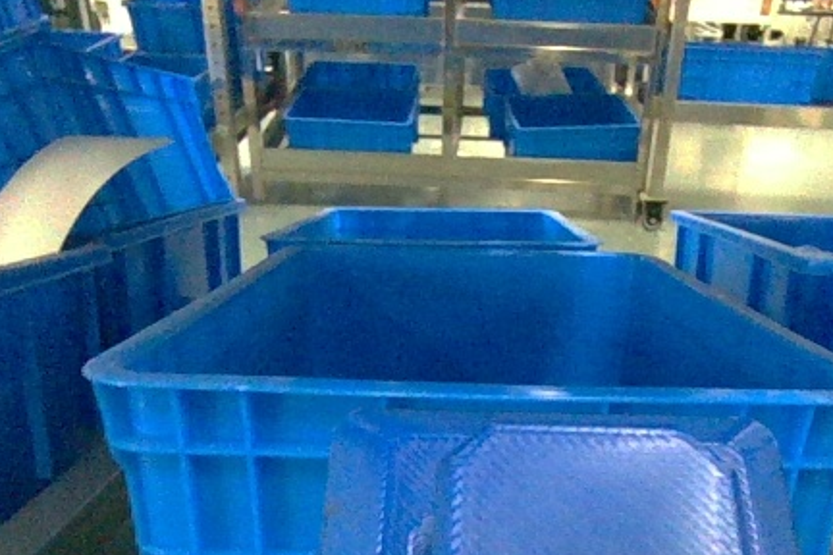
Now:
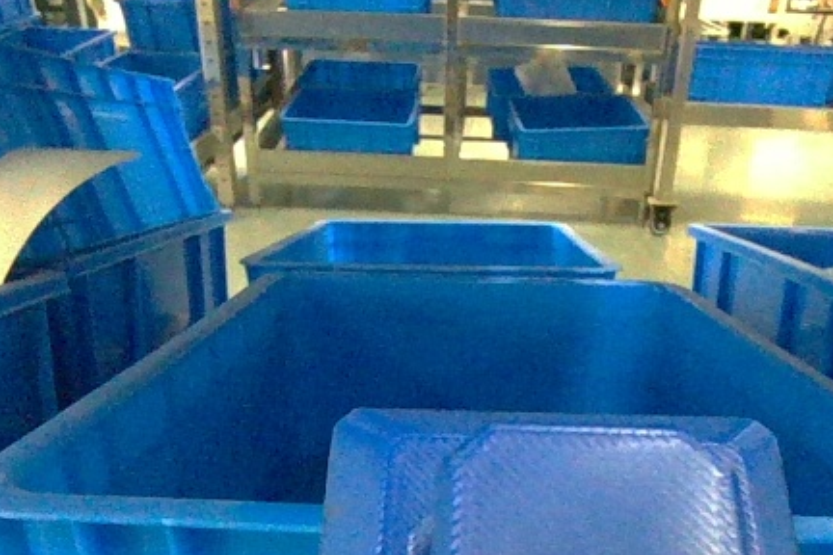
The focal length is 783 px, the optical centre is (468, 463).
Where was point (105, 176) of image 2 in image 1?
[138, 162]
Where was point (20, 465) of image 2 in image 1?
[122, 358]
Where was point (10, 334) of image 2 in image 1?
[64, 296]
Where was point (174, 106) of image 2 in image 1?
[192, 102]
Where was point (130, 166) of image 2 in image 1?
[158, 154]
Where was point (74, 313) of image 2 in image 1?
[115, 282]
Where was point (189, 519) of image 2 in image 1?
[257, 387]
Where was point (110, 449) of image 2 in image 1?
[178, 362]
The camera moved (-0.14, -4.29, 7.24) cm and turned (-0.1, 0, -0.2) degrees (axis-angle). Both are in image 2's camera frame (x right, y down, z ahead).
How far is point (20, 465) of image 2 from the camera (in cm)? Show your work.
In image 1: (122, 358)
Lens distortion: small
Corrected for the turn = (122, 358) rotated by (0.1, 0, 0.2) degrees = (122, 355)
Parallax in y = 355 - 465 = -110 px
Pixels from centre = 355 - 463 = -108 px
Depth = (focal length · move down - pixels from centre · move ahead) / parallax = (783 · (-4.29) - (-108) · 7.24) / (-110) = (-3359.07 - (-781.92)) / (-110) = -2577.15 / (-110) = 23.4 cm
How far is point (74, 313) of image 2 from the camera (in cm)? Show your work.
In image 1: (115, 282)
Lens distortion: small
Corrected for the turn = (115, 282) rotated by (0.1, 0, 0.2) degrees = (115, 279)
Parallax in x = 115 - 74 = 41 px
Pixels from centre = 115 - 468 = -353 px
Depth = (focal length · move right - pixels from centre · move ahead) / parallax = (783 · (-0.14) - (-353) · 7.24) / 41 = (-109.62 - (-2555.72)) / 41 = 2446.1 / 41 = 59.7 cm
